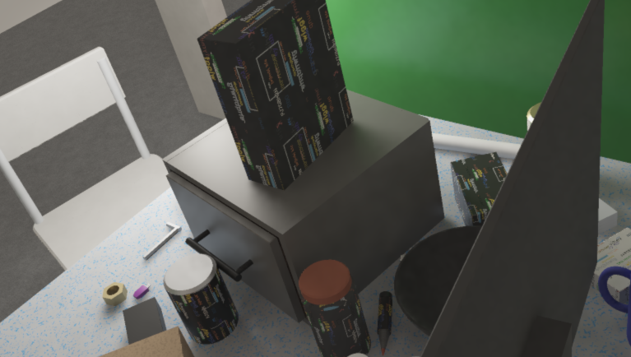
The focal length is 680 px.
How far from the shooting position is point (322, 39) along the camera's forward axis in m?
0.866

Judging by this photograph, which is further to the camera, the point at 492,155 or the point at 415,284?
the point at 492,155

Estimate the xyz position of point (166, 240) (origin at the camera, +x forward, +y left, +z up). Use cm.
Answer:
(113.0, 24.9, -10.4)

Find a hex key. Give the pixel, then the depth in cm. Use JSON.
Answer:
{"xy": [164, 241], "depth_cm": 112.7}

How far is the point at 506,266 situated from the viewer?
415mm

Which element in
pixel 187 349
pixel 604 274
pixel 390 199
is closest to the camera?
pixel 604 274

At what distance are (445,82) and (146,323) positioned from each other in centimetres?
69.9

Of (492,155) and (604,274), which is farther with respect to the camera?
(492,155)

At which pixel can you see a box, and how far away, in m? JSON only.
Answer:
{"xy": [279, 80], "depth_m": 0.816}

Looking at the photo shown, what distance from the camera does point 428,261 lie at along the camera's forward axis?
2.985ft

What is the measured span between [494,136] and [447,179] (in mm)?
132

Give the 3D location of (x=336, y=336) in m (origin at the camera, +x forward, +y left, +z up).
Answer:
(0.811, -0.026, -0.190)

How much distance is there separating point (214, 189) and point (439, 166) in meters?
0.408

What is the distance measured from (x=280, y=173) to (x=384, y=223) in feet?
0.562

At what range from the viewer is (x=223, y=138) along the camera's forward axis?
100.7cm

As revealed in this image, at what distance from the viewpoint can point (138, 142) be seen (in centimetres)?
214.0

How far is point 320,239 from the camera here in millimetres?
853

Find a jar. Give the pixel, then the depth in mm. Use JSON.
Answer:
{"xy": [334, 311], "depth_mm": 784}

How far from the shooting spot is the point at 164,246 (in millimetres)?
1127

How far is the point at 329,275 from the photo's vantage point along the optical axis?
2.615 feet
